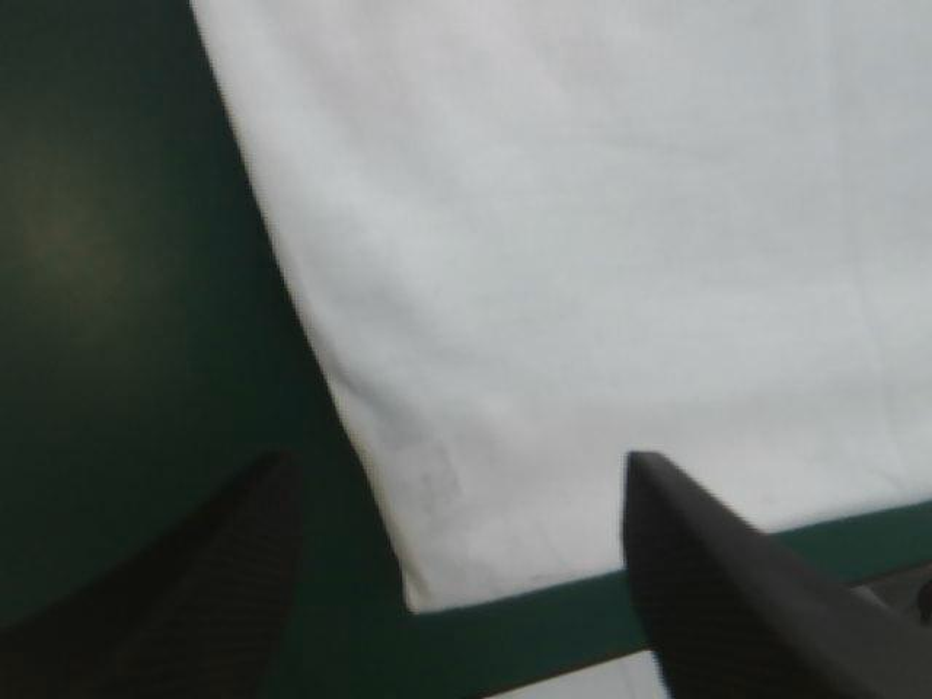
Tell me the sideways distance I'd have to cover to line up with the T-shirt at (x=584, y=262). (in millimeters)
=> 28 millimeters right or so.
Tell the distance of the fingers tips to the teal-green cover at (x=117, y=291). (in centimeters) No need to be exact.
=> Around 9 centimeters, I'd say.
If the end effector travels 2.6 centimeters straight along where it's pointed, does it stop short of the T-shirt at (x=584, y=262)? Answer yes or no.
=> yes
